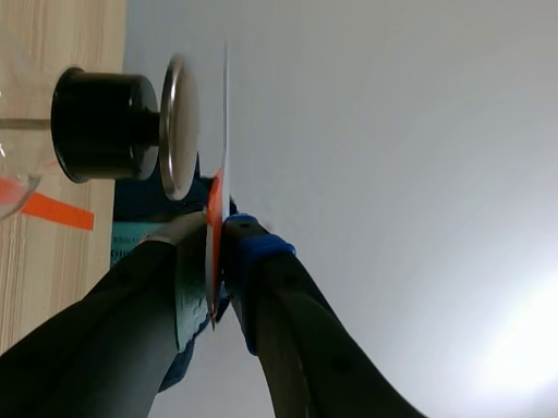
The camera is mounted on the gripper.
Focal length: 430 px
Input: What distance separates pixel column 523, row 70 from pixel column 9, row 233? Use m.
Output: Around 1.136 meters
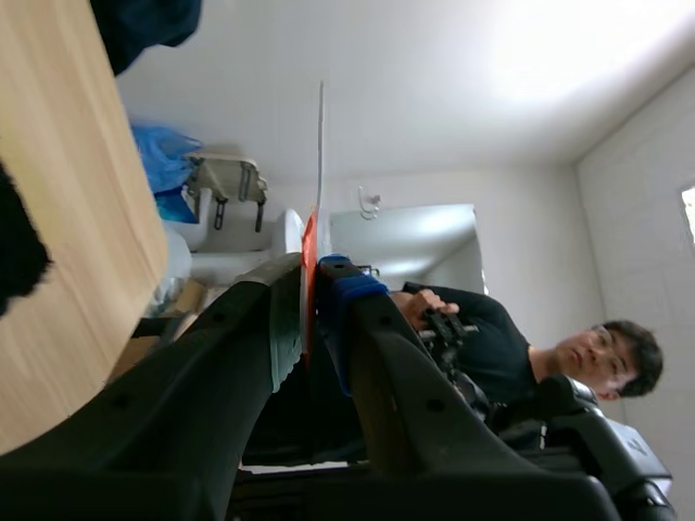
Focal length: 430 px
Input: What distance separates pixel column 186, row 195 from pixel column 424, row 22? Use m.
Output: Around 1.436 meters
